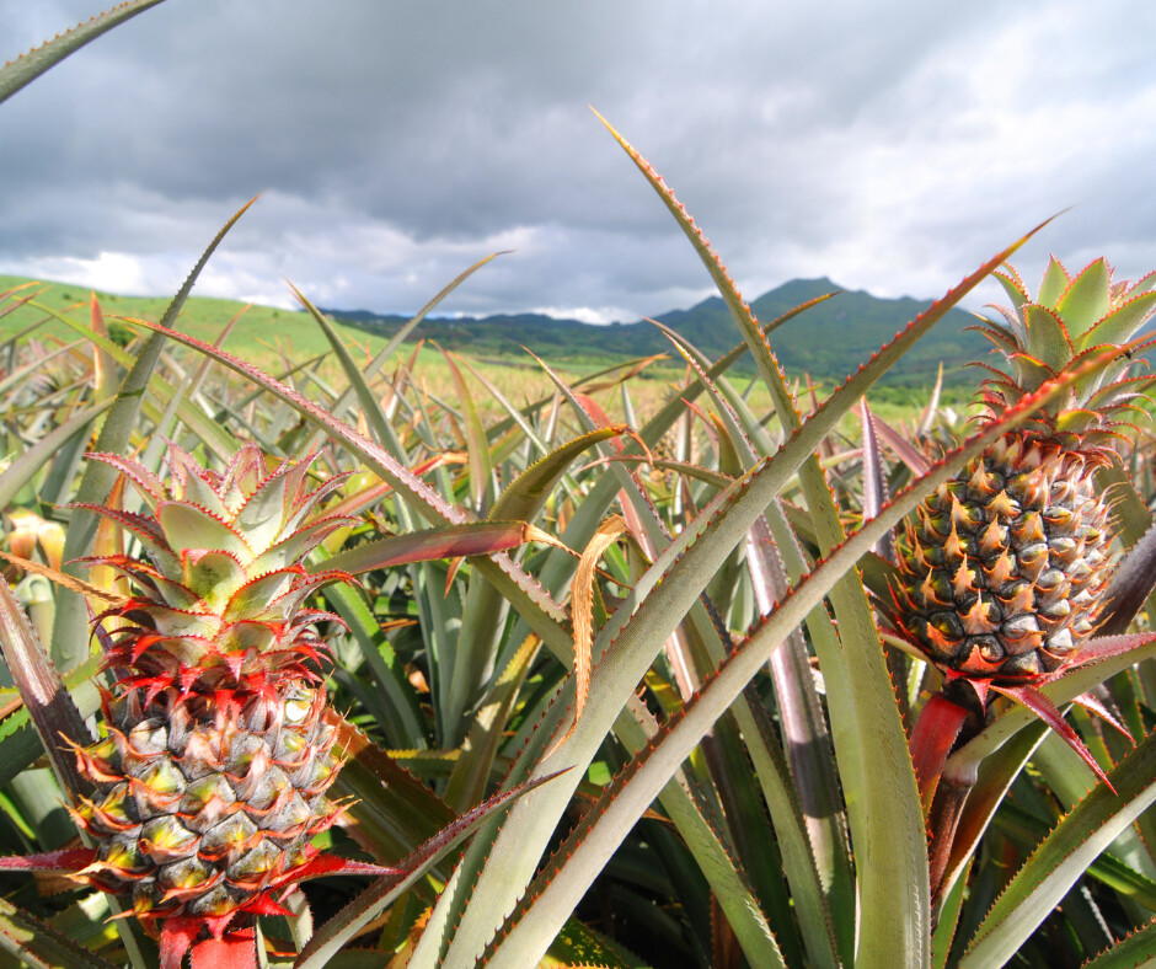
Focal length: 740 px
Input: whether the pineapple at (x=212, y=696) is farther from the viewer than the reddish leaf at (x=1053, y=722)
Output: No.
Input: whether the pineapple crown at (x=219, y=572) is farther from the viewer than the pineapple leaf at (x=107, y=475)
Output: No.
Input: whether the spot at pixel (x=191, y=777) is farther from the viewer than the spot at pixel (x=984, y=583)
Output: No.
Input: whether the spot at pixel (x=967, y=503) is farther from the viewer than the spot at pixel (x=245, y=712)
Output: Yes.
Input: What's the 3D distance the pineapple at (x=212, y=696) to the spot at pixel (x=984, y=583) (cm)? Tell me briefly.
Output: They're about 46.3 cm apart.
